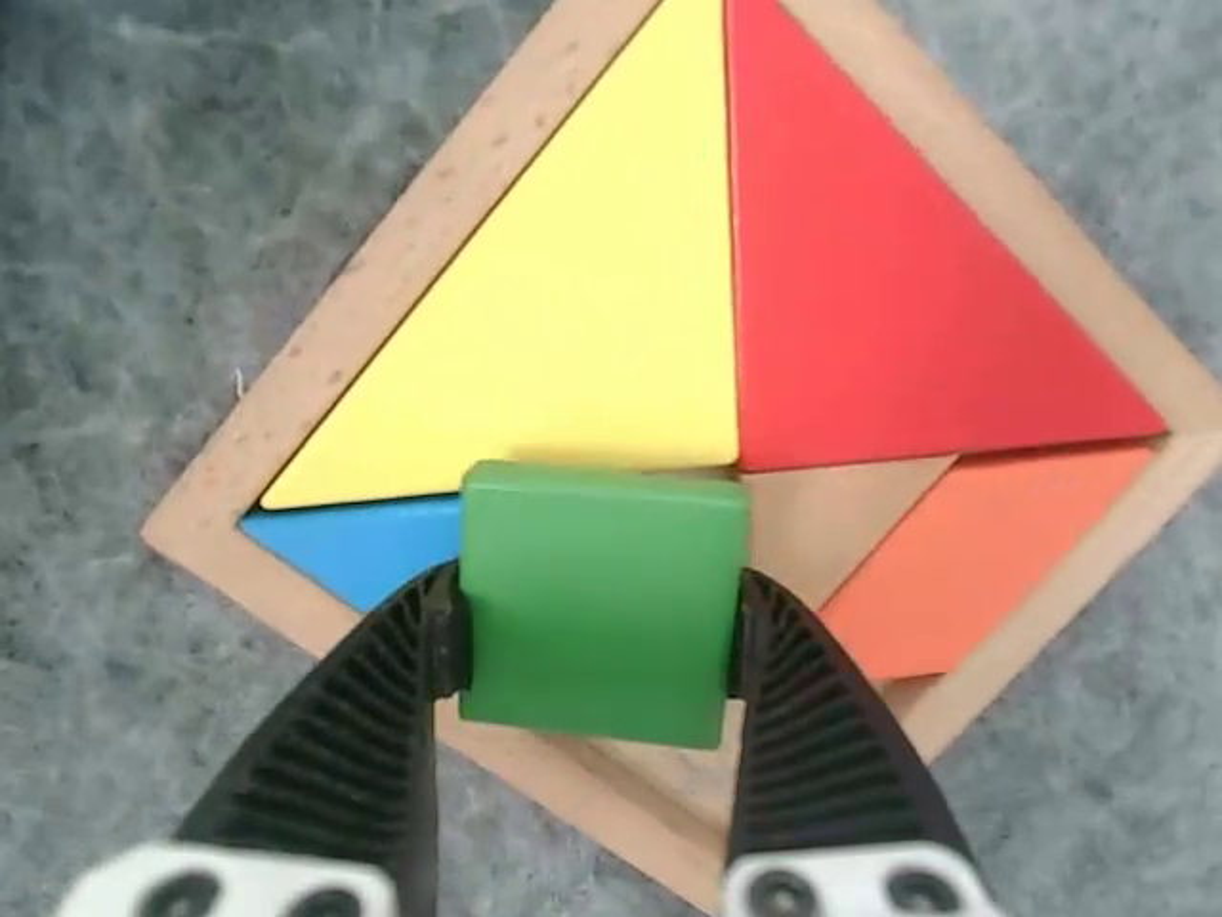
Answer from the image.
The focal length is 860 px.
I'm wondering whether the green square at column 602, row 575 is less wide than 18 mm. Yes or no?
no

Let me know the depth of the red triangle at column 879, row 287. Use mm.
Around 125 mm.

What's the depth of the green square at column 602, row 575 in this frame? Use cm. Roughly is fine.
Close to 11 cm.

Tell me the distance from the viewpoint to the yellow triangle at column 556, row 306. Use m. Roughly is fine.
The depth is 0.12 m.

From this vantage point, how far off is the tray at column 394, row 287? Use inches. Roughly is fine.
Its depth is about 5 in.

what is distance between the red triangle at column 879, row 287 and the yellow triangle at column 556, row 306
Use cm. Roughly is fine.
They're about 5 cm apart.

